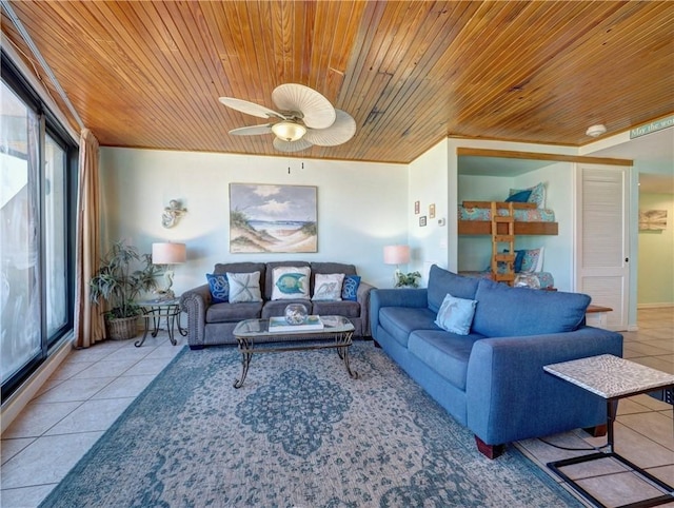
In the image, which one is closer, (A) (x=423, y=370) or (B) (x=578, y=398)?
(B) (x=578, y=398)

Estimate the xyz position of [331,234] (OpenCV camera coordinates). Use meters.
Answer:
(-0.09, -0.30, 4.24)

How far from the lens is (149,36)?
5.79 ft

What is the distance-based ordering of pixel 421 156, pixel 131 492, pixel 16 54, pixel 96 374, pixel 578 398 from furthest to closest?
pixel 421 156 > pixel 96 374 > pixel 16 54 > pixel 578 398 > pixel 131 492

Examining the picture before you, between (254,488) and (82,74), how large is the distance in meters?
3.14

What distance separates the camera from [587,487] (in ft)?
4.23

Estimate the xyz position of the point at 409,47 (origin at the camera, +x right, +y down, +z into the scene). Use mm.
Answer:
(490, -1397, 1846)

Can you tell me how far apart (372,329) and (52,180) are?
374cm

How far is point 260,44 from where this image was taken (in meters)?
1.81

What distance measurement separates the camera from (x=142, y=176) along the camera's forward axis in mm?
3762

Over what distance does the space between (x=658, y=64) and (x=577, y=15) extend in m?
1.10

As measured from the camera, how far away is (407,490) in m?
1.27

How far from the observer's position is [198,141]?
11.6 ft

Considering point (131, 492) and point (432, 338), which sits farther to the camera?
point (432, 338)

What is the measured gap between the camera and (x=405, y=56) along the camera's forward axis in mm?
1924

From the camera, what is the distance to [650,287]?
531 cm

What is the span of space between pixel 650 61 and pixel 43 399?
16.8ft

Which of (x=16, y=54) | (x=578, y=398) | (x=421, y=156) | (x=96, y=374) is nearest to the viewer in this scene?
(x=578, y=398)

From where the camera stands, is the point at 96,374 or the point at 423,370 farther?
the point at 96,374

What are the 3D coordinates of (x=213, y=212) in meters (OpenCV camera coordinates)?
(-1.79, -0.60, 3.93)

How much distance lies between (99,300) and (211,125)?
2464 millimetres

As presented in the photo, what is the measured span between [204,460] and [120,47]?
2.68 m

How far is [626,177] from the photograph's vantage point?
374 cm
